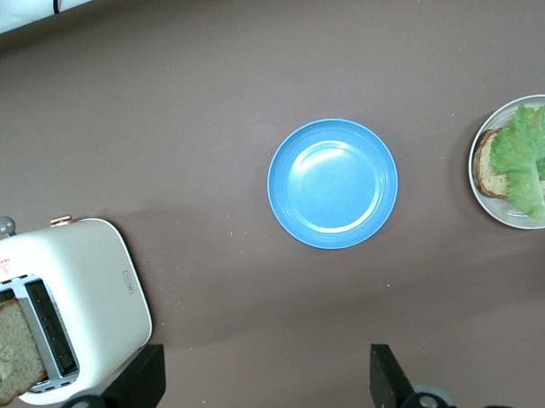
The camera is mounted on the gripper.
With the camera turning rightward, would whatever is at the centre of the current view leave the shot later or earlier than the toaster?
Later
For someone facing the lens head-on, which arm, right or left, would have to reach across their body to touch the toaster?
Left
